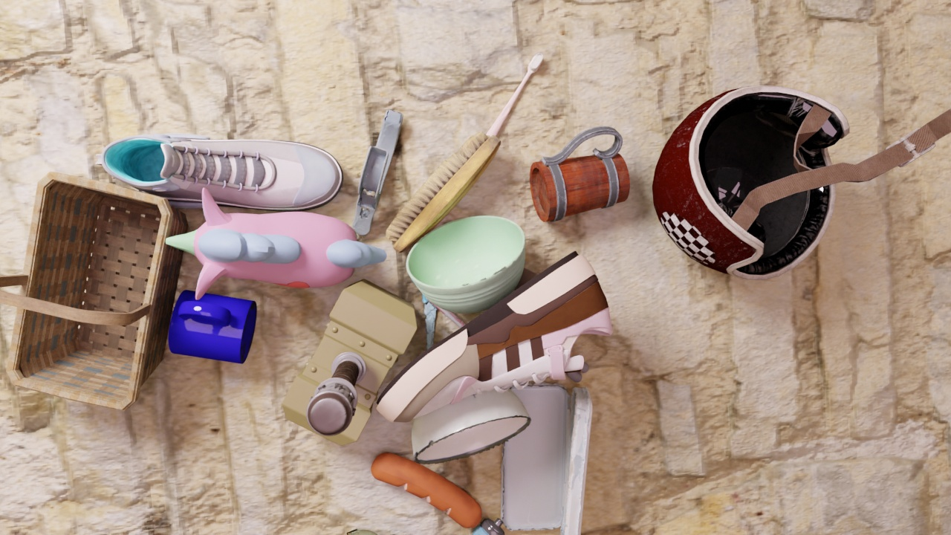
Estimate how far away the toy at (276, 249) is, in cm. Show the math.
Edges: (165, 241), (385, 258)
True size parallel to the image plane ≈ 25.9 cm
Size in pixels = √((385 − 165)² + (258 − 241)²) = 221 px
Focal length ≈ 680 px
Distance = focal length × true size / size in pixels = 680 × 25.9 / 221 = 79.7 cm
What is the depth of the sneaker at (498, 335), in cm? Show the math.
Edges: (384, 418), (595, 275)
True size parallel to the image plane ≈ 29.2 cm
Size in pixels = √((595 − 384)² + (418 − 275)²) = 255 px
Distance = focal length × true size / size in pixels = 680 × 29.2 / 255 = 77.9 cm
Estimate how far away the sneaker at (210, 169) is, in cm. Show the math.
Edges: (97, 162), (342, 178)
True size parallel to the image plane ≈ 28.7 cm
Size in pixels = √((342 − 97)² + (178 − 162)²) = 246 px
Distance = focal length × true size / size in pixels = 680 × 28.7 / 246 = 79.3 cm
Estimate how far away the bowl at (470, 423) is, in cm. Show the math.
Edges: (412, 449), (524, 406)
True size parallel to the image plane ≈ 15.2 cm
Size in pixels = √((524 − 412)² + (449 − 406)²) = 120 px
Distance = focal length × true size / size in pixels = 680 × 15.2 / 120 = 86.1 cm
